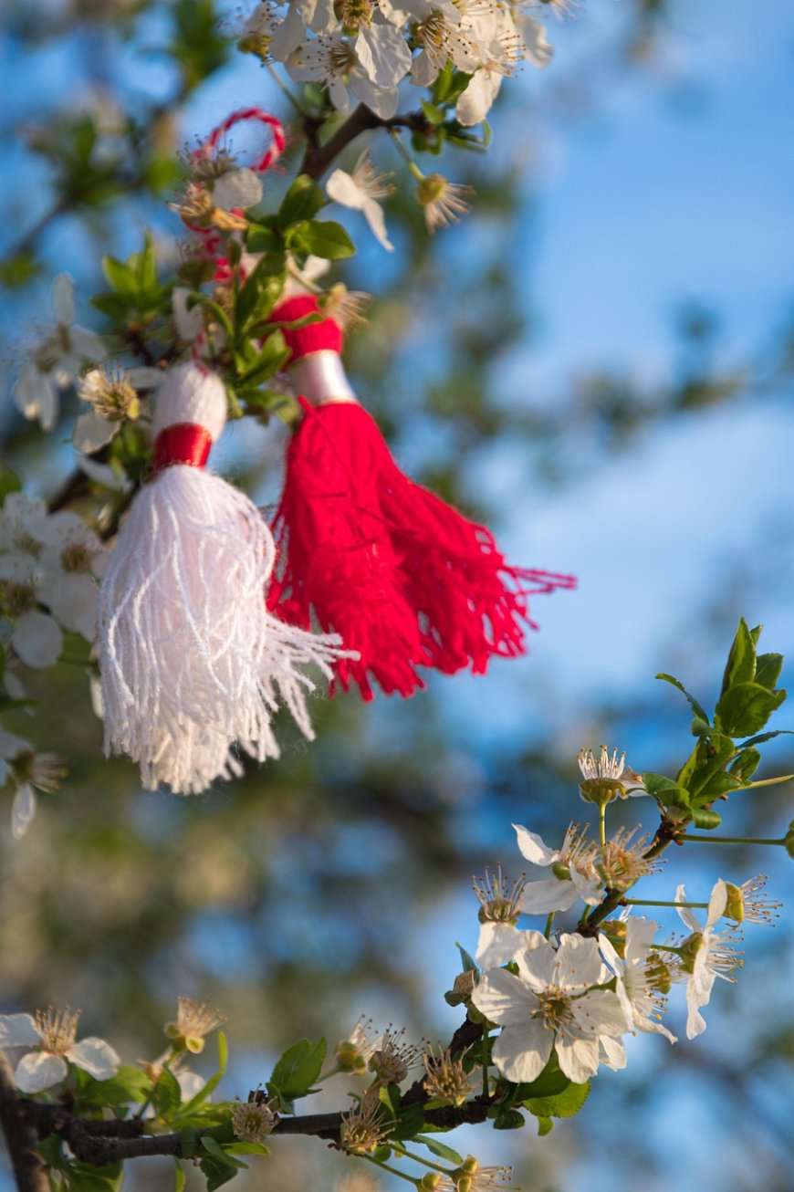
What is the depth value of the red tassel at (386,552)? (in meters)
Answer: 0.328 meters.
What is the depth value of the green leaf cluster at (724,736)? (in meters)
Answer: 0.265 meters.
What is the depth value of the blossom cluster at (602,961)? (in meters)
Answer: 0.259 meters.
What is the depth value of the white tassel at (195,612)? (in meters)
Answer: 0.304 meters.
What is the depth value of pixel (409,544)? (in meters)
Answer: 0.333 meters.
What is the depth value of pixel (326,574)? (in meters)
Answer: 0.323 meters.
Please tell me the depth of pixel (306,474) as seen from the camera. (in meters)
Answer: 0.330 meters.
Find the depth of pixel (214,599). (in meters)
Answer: 0.307 meters.
